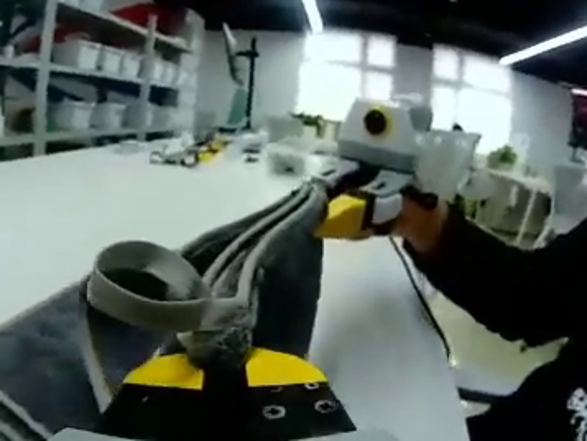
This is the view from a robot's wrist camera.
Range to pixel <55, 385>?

17 cm.

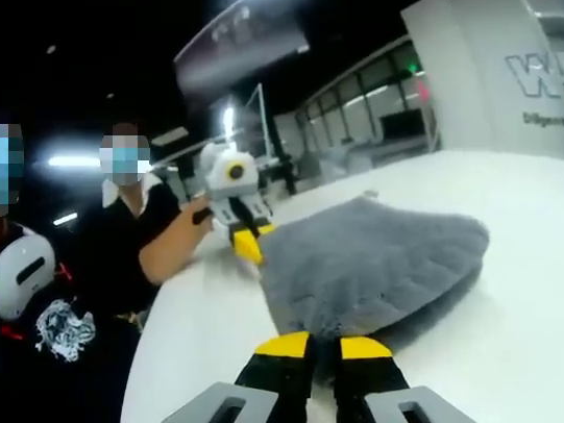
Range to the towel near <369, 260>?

13 cm.

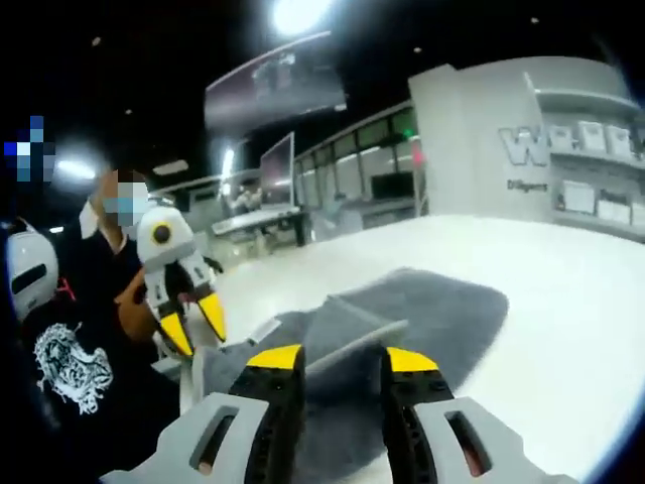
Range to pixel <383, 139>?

361 cm.

